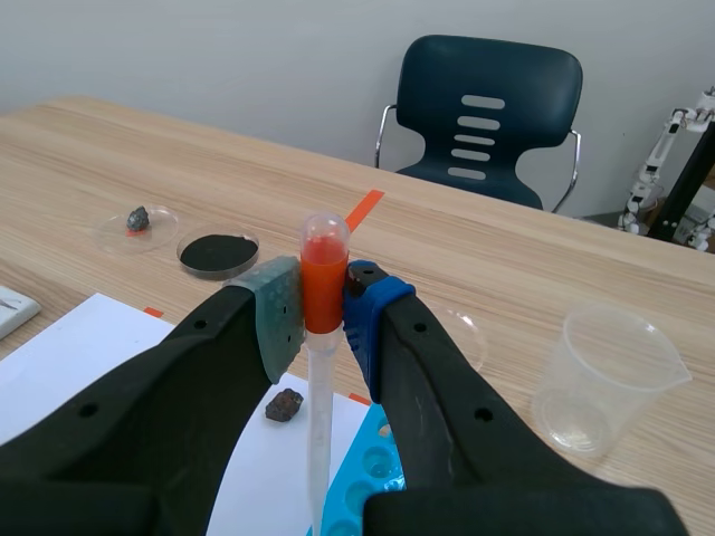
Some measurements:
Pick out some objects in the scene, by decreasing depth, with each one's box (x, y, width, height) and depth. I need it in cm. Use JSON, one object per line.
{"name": "white plastic device", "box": [618, 86, 97, 165], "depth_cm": 144.2}
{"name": "dark blue chair", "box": [375, 36, 207, 176], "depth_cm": 114.3}
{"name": "gray rock", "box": [126, 205, 24, 27], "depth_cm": 50.9}
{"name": "clear petri dish", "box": [94, 205, 85, 50], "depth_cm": 50.9}
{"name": "petri dish with black powder", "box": [177, 226, 82, 54], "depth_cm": 49.1}
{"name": "clear petri dish", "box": [423, 300, 64, 71], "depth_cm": 43.2}
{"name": "white plastic device", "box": [0, 286, 41, 53], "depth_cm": 39.3}
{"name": "clear plastic beaker", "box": [532, 304, 160, 153], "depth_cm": 33.6}
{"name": "dark brown rock", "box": [266, 389, 38, 33], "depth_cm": 33.4}
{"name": "white paper sheet", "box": [0, 295, 368, 241], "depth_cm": 30.0}
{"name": "blue plastic well tray", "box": [321, 404, 83, 132], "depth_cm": 30.0}

